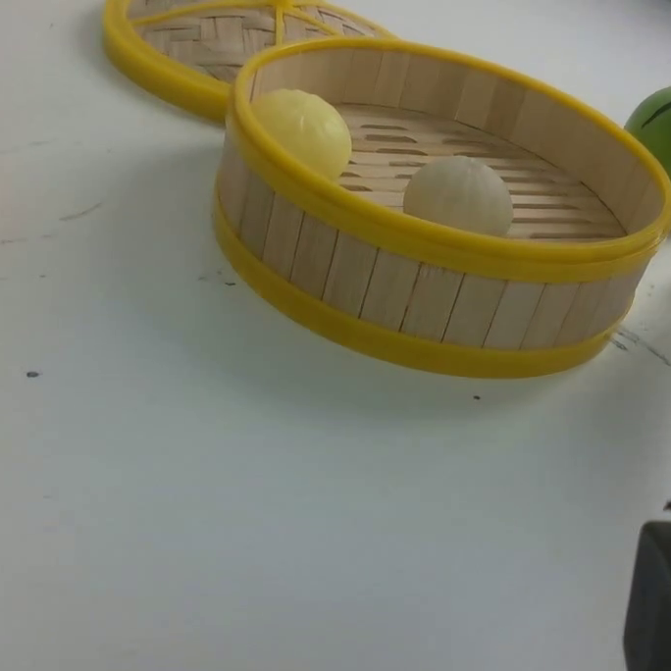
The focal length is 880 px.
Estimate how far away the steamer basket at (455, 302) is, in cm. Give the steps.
True span: about 19.6 cm
Edges: (225, 141), (639, 279)
Span in the image = sqrt((639 - 225)^2 + (279 - 141)^2) = 436 px
Depth = focal length * true span / span in the image = 880 * 19.6 / 436 = 39.6 cm
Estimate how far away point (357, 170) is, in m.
0.459
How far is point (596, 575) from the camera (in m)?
0.319
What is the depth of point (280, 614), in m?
0.275
